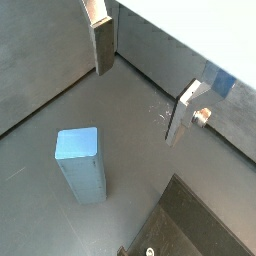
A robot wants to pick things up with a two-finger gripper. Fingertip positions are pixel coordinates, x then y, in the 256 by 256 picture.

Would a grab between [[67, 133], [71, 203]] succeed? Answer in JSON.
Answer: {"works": true}

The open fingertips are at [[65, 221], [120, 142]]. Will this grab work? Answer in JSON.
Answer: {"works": false, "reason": "slips"}

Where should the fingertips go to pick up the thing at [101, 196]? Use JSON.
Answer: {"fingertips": [[45, 169], [120, 157]]}

